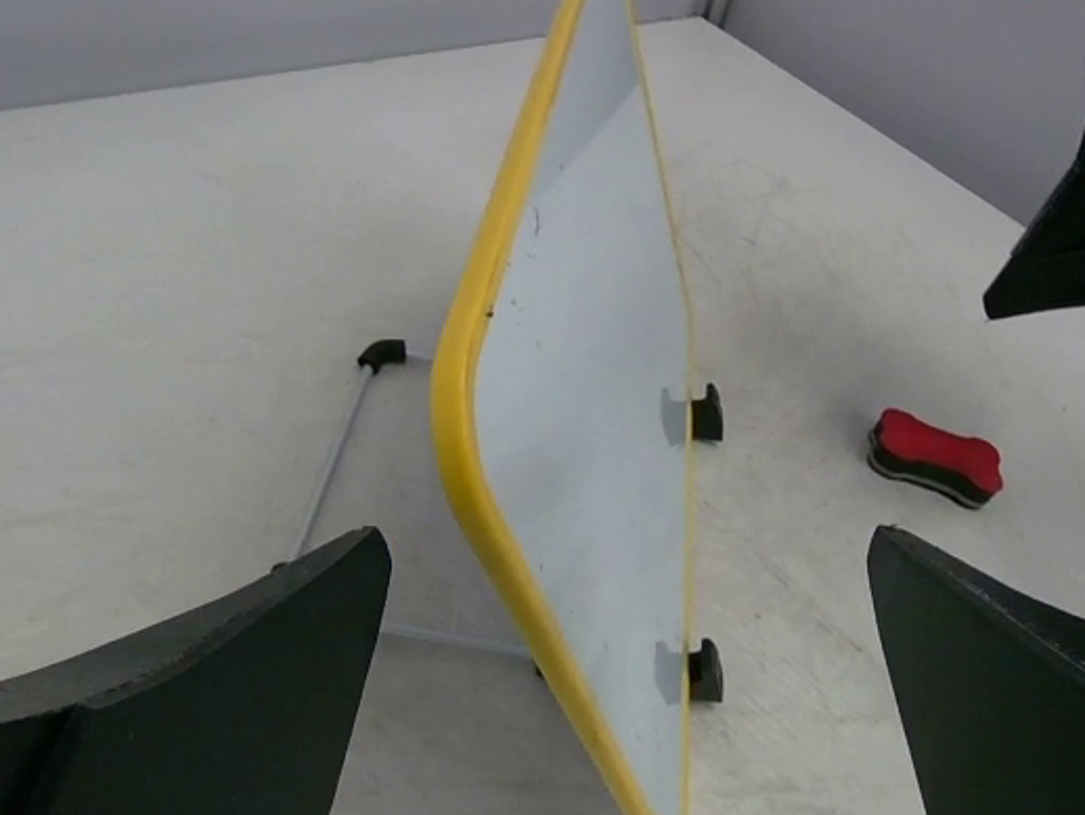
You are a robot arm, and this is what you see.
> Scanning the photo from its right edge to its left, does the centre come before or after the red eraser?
After.
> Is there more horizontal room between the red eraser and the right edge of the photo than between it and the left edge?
No.
